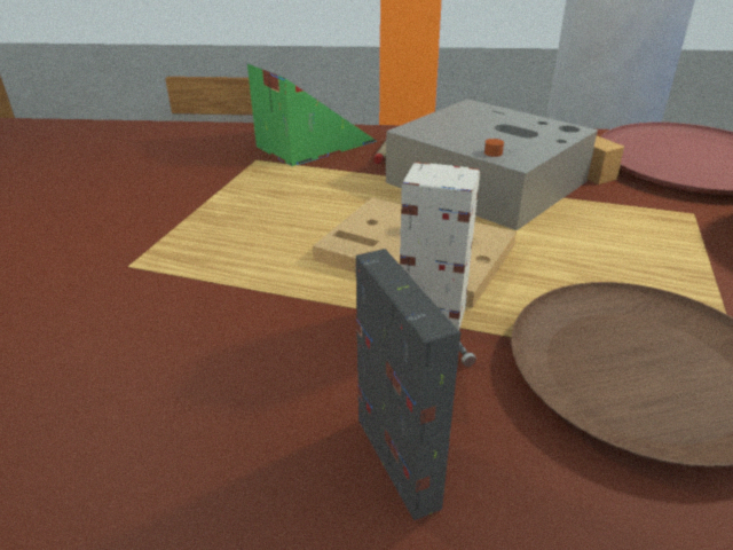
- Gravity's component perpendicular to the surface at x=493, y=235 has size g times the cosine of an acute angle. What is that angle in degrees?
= 0
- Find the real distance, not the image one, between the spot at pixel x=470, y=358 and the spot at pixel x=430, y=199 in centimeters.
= 14
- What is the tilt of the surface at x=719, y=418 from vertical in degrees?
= 90
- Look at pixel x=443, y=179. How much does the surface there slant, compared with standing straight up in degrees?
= 90
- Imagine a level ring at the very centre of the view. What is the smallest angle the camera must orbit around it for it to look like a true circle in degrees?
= 57
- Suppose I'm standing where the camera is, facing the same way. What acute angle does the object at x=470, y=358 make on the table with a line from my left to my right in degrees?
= 73
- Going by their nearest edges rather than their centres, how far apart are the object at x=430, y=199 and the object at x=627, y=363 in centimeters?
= 5
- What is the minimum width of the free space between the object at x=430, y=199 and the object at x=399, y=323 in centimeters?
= 11
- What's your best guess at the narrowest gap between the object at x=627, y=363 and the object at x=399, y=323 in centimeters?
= 11
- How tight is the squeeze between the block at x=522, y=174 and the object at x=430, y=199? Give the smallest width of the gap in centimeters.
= 18
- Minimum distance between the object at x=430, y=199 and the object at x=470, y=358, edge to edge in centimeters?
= 1
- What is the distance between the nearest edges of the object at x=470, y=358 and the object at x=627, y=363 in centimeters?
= 3
